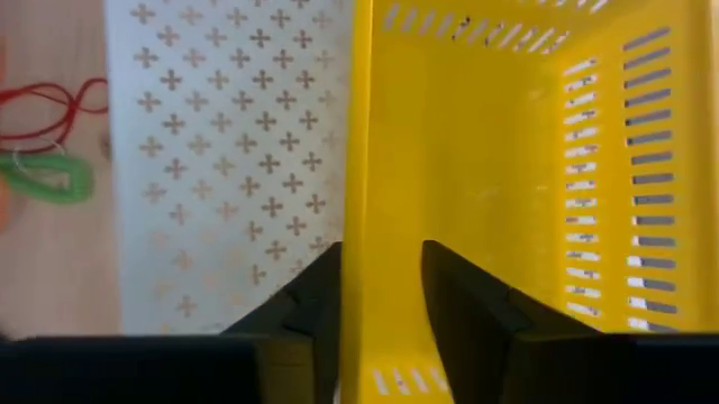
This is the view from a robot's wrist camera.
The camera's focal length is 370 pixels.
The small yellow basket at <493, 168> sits 103 millimetres from the gripper's fingertips.
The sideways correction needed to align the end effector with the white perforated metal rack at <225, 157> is 58 millimetres to the left.
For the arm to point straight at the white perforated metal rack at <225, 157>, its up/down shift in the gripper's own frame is 24 millimetres up.
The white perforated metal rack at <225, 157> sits 132 millimetres from the camera.
